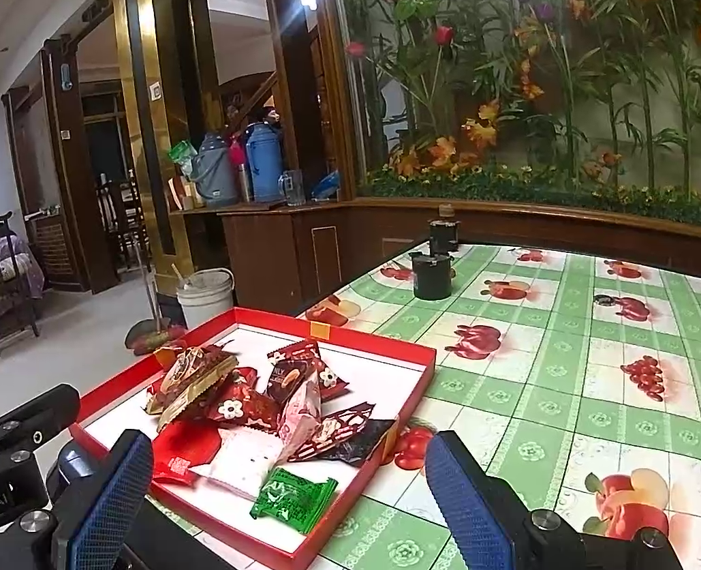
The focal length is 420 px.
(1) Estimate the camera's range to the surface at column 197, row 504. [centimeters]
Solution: roughly 25.0 cm
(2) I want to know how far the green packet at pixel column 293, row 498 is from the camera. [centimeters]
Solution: roughly 24.7 cm
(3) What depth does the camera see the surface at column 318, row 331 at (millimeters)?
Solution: roughly 468 mm
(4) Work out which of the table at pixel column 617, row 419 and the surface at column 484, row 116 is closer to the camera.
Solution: the table at pixel column 617, row 419
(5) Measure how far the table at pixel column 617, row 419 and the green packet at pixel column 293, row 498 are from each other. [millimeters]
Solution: roughly 294 mm
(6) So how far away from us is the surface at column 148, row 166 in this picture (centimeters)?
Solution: roughly 217.0 cm
